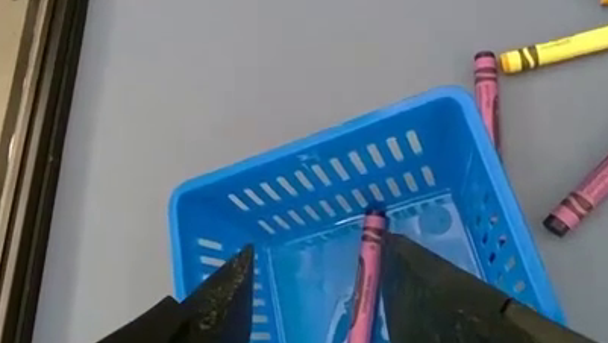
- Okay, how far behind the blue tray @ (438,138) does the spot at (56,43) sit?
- around 13.8 cm
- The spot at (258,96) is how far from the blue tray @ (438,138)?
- around 11.1 cm
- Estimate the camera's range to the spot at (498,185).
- around 14.4 cm
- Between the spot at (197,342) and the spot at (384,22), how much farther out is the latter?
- around 18.2 cm
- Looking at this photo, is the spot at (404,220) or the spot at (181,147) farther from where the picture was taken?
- the spot at (181,147)
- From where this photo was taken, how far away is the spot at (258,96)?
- around 25.5 cm
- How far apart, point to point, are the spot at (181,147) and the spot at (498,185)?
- around 17.1 cm
